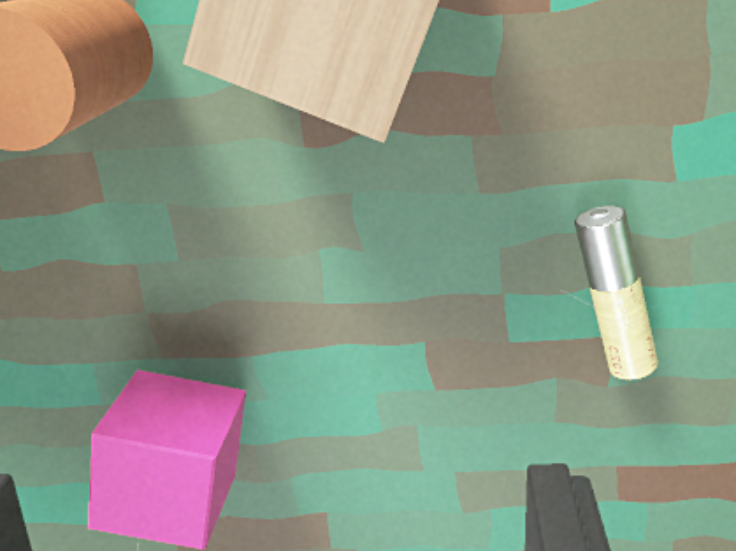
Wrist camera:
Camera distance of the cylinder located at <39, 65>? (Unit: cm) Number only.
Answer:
17.2
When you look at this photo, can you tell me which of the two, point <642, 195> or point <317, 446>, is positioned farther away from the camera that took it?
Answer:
point <317, 446>
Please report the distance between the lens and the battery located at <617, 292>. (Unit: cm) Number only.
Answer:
21.3
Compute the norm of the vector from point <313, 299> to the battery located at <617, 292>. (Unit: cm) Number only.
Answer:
9.0
